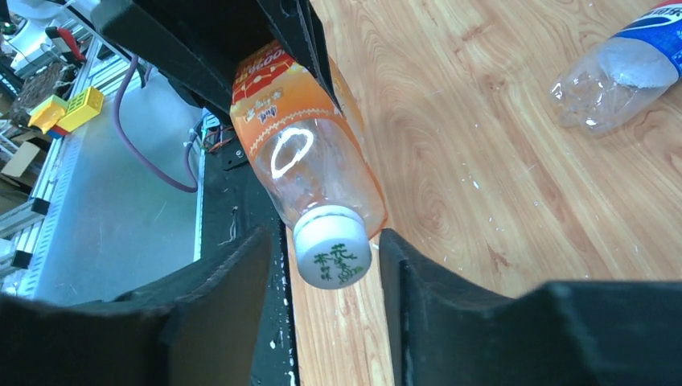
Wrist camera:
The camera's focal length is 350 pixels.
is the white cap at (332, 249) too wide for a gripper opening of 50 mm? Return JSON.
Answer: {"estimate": false}
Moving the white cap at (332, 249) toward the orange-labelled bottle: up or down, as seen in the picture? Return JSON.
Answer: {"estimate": "up"}
